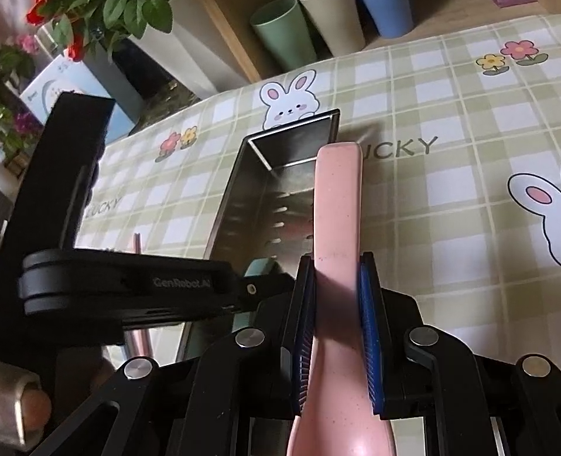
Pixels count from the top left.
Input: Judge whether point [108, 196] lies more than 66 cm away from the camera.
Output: No.
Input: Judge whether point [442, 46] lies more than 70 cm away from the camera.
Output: No.
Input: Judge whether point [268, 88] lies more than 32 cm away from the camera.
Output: Yes.
